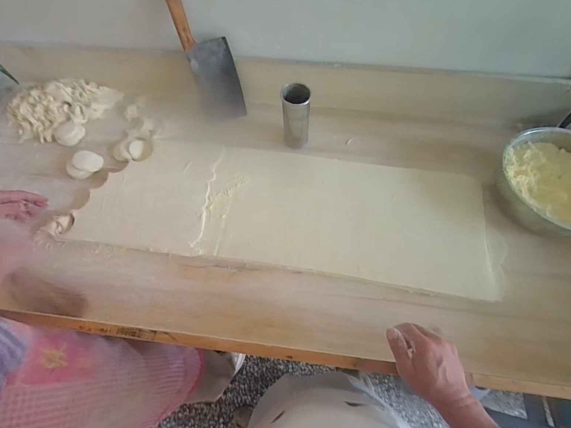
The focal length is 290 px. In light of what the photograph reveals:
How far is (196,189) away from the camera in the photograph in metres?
0.68

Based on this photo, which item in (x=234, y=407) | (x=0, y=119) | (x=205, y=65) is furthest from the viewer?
(x=234, y=407)

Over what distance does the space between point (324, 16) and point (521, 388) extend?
2.544ft

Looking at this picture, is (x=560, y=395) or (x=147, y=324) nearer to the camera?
(x=560, y=395)

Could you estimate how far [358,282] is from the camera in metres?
0.58

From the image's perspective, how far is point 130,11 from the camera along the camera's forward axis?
70.9cm

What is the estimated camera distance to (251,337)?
0.57 m

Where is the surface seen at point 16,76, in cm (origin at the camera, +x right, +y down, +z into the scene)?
(-80.8, -41.2, 88.3)

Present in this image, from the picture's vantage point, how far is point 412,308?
57.4 centimetres

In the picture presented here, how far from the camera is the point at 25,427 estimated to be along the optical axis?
0.40 meters

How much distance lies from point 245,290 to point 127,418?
0.31 m

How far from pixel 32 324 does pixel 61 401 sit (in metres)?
0.13

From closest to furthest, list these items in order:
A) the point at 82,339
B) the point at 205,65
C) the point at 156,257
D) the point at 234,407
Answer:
1. the point at 82,339
2. the point at 156,257
3. the point at 205,65
4. the point at 234,407

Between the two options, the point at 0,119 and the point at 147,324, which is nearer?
the point at 147,324

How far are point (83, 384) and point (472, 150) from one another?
3.216ft

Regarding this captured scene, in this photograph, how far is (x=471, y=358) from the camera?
54.6 cm

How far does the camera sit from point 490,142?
732 millimetres

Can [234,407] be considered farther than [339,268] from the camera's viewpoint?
Yes

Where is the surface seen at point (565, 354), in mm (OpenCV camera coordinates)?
(565, 284, 560)

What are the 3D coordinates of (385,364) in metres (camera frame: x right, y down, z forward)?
(0.144, 0.217, 0.406)

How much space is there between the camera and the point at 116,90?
88.0 centimetres

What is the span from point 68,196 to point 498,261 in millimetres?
1012

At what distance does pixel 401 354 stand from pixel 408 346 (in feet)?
0.06
